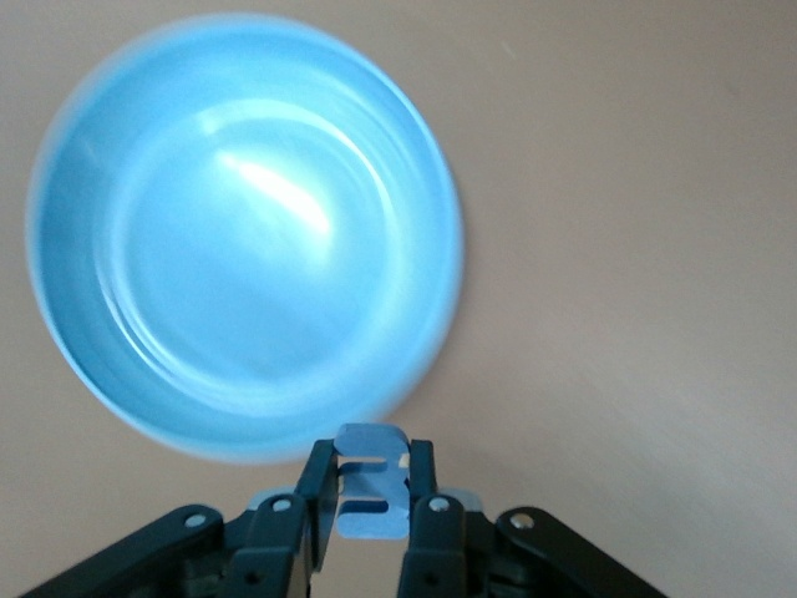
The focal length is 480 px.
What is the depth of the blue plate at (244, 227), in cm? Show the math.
True span ~ 19.7 cm
Opposite edges: (48, 321), (439, 149)
Span in pixels = sqrt((439 - 48)**2 + (321 - 149)**2) = 427 px
Depth = focal length * true span / span in pixels = 480 * 19.7 / 427 = 22.1 cm
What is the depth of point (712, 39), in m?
0.231
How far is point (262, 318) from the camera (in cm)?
24.1
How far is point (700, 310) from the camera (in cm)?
23.4
